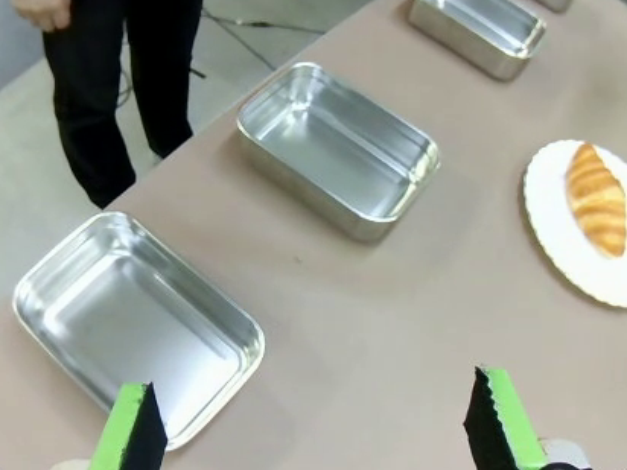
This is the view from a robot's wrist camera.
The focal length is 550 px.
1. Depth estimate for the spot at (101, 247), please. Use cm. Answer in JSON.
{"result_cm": 45.7}
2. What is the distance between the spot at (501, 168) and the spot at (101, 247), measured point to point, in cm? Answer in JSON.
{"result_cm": 44.5}
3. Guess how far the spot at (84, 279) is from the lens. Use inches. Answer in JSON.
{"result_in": 18.0}
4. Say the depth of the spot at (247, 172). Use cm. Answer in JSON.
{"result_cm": 54.9}
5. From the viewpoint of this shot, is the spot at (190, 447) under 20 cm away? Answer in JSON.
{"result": false}
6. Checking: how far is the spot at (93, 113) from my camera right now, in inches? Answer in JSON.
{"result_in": 42.6}
